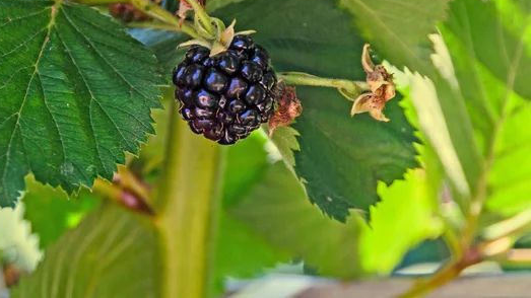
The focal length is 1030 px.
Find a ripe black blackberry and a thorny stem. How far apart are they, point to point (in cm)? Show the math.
Ripe black blackberry: at (225, 90), depth ~ 20.5 cm
Thorny stem: at (326, 82), depth ~ 21.0 cm
Offset across the image ~ 2.1 cm
Depth offset = 21.0 - 20.5 = 0.5 cm
Total distance = sqrt(offset across the image**2 + depth offset**2) = sqrt(2.1**2 + 0.5**2) = 2.2 cm
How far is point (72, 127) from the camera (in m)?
0.215
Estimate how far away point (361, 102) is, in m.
0.217
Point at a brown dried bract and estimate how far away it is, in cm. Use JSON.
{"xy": [377, 89], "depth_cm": 21.2}
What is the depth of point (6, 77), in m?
0.212
